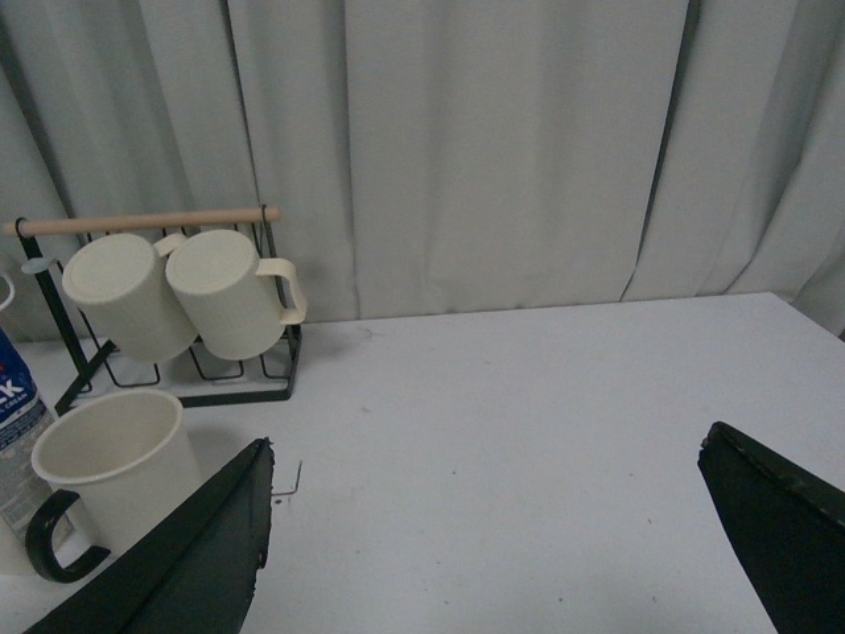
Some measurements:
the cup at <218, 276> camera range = 42.8 cm.
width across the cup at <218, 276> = 9.3 cm.
